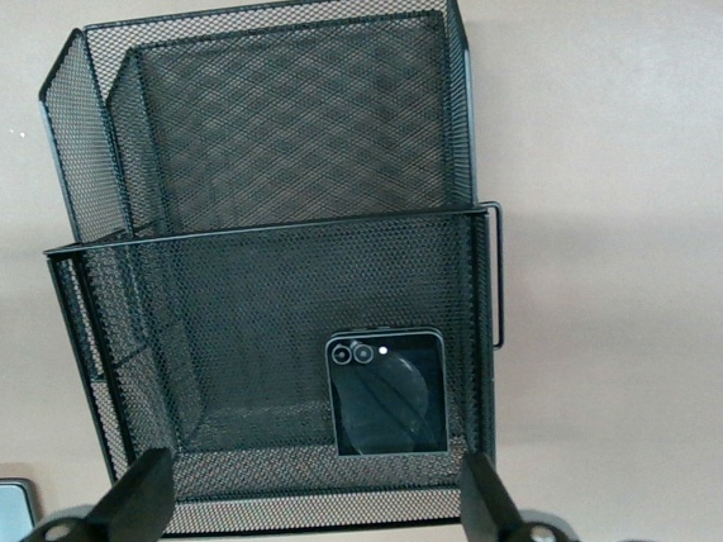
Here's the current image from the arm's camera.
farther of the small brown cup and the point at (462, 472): Not found.
